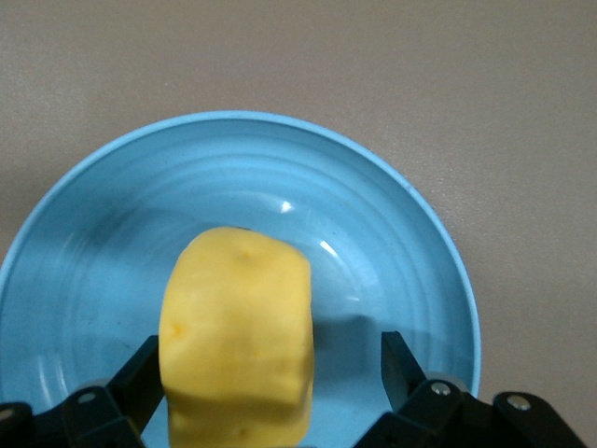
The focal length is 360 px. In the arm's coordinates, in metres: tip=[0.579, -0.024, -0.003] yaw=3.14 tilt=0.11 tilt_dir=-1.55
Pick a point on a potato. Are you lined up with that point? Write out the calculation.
Potato: pixel (238, 328)
Where the gripper would land: (277, 356)
Error right in the image ≈ -0.009 m
Error up in the image ≈ 0.027 m
Image right, in the arm's axes = (cos(yaw), sin(yaw)) = (cos(3.14), sin(3.14)) = (-1.000, 0.002)
Image up, in the arm's axes = (-sin(yaw), cos(yaw)) = (-0.002, -1.000)
Move = error right × image right + error up × image up = -0.009 × (-1.000, 0.002) + 0.027 × (-0.002, -1.000) = (0.009, -0.027) m
Goal = tip + move = (0.579, -0.024) + (0.009, -0.027) = (0.588, -0.051) m
Length of the move = √(0.009² + (-0.027)²) = 0.028 m
Lined up (within 0.02 m)? 0.028 ≥ 0.02, so no
